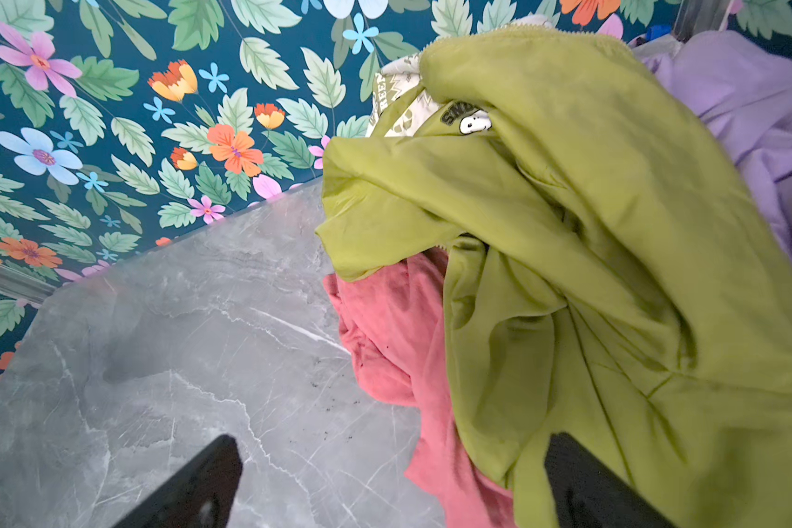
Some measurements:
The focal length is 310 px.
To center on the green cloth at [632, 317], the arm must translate right.
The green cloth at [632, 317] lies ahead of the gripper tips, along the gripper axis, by 2.3 inches.
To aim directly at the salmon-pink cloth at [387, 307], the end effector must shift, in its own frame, down.
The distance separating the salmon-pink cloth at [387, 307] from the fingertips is 6.6 inches.
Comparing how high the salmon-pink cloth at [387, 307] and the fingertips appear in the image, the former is higher.
